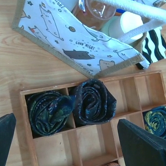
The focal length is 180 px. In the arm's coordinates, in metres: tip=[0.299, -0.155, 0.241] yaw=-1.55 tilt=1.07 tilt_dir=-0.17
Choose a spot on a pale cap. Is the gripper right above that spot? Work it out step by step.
Pale cap: at (128, 24)
Where the gripper would land: (35, 122)
Gap right in the picture ≈ 0.120 m
Gap up in the picture ≈ 0.154 m
Picture right, in the arm's axes = (cos(yaw), sin(yaw)) = (cos(-1.55), sin(-1.55)) = (0.021, -1.000)
Picture up, in the arm's axes = (-sin(yaw), cos(yaw)) = (1.000, 0.021)
Move = gap right * picture right + gap up * picture up = 0.120 * (0.021, -1.000) + 0.154 * (1.000, 0.021) = (0.157, -0.117) m
Target = tip + move = (0.299, -0.155) + (0.157, -0.117) = (0.456, -0.272) m
Length of the move = sqrt(0.157^2 + (-0.117)^2) = 0.196 m
Lined up (within 0.02 m)? 0.196 >= 0.02, so no
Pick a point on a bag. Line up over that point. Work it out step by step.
Bag: at (68, 33)
Where the gripper would land: (35, 122)
Gap right in the picture ≈ 0.037 m
Gap up in the picture ≈ 0.141 m
Picture right, in the arm's axes = (cos(yaw), sin(yaw)) = (cos(-1.55), sin(-1.55)) = (0.021, -1.000)
Picture up, in the arm's axes = (-sin(yaw), cos(yaw)) = (1.000, 0.021)
Move = gap right * picture right + gap up * picture up = 0.037 * (0.021, -1.000) + 0.141 * (1.000, 0.021) = (0.142, -0.034) m
Target = tip + move = (0.299, -0.155) + (0.142, -0.034) = (0.441, -0.189) m
Length of the move = sqrt(0.142^2 + (-0.034)^2) = 0.146 m
Lined up before the move (within 0.02 m)? 0.146 >= 0.02, so no
